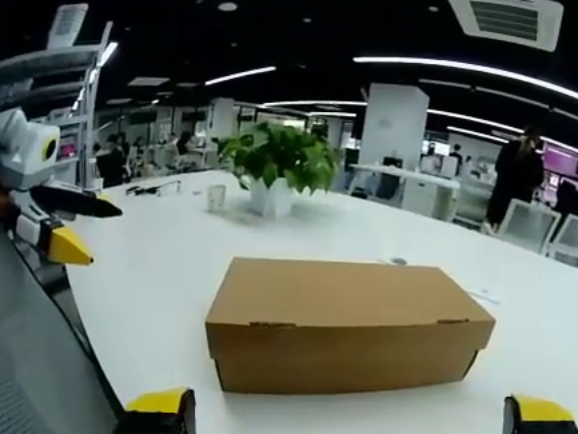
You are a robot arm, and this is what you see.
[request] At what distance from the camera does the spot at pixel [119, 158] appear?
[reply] 108.2 inches
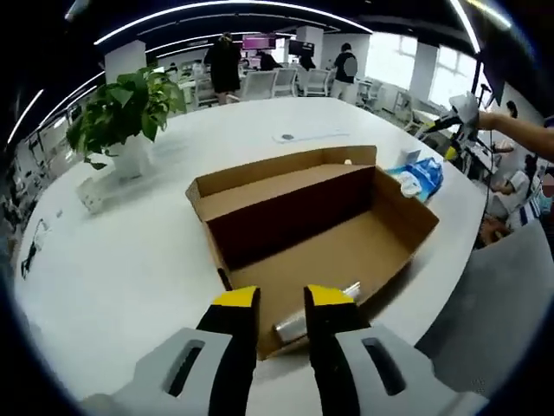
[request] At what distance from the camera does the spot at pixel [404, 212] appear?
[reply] 10.2 inches
